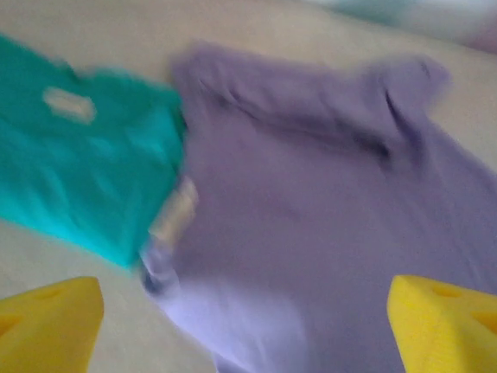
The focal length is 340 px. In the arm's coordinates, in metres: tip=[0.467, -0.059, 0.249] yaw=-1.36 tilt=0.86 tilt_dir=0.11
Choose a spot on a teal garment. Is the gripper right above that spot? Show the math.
Teal garment: at (47, 165)
Spot straight below the gripper: (216, 303)
Gap right in the picture ≈ -0.135 m
Gap up in the picture ≈ 0.099 m
Picture right, in the arm's axes = (cos(yaw), sin(yaw)) = (cos(-1.36), sin(-1.36)) = (0.209, -0.978)
Picture up, in the arm's axes = (-sin(yaw), cos(yaw)) = (0.978, 0.209)
Move = gap right × picture right + gap up × picture up = -0.135 × (0.209, -0.978) + 0.099 × (0.978, 0.209) = (0.069, 0.153) m
Target = tip + move = (0.467, -0.059) + (0.069, 0.153) = (0.536, 0.094) m
Length of the move = √(0.069² + 0.153²) = 0.168 m
Lined up (within 0.02 m)? 0.168 ≥ 0.02, so no
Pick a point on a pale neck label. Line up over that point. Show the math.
Pale neck label: at (67, 103)
Spot straight below the gripper: (216, 303)
Gap right in the picture ≈ -0.135 m
Gap up in the picture ≈ 0.162 m
Picture right, in the arm's axes = (cos(yaw), sin(yaw)) = (cos(-1.36), sin(-1.36)) = (0.209, -0.978)
Picture up, in the arm's axes = (-sin(yaw), cos(yaw)) = (0.978, 0.209)
Move = gap right × picture right + gap up × picture up = -0.135 × (0.209, -0.978) + 0.162 × (0.978, 0.209) = (0.130, 0.166) m
Target = tip + move = (0.467, -0.059) + (0.130, 0.166) = (0.597, 0.107) m
Length of the move = √(0.130² + 0.166²) = 0.211 m
Lined up already (within 0.02 m)? 0.211 ≥ 0.02, so no
